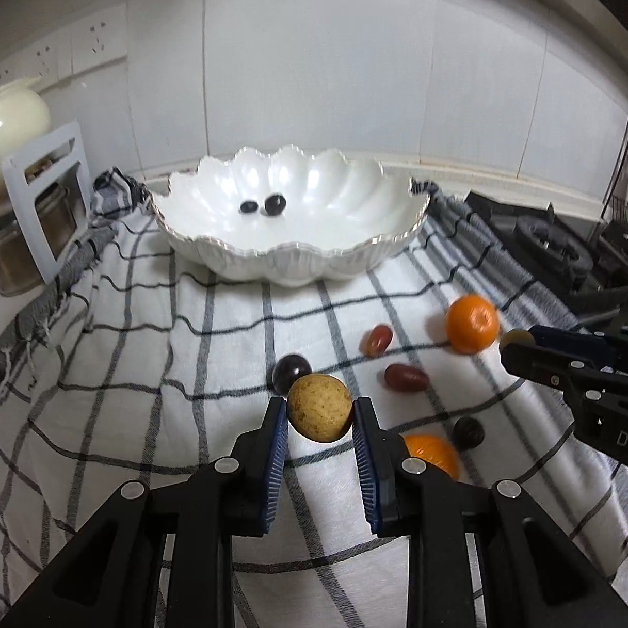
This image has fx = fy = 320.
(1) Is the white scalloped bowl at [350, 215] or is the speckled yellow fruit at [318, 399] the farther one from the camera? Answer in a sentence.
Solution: It's the white scalloped bowl.
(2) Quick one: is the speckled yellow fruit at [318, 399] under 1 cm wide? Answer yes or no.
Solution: no
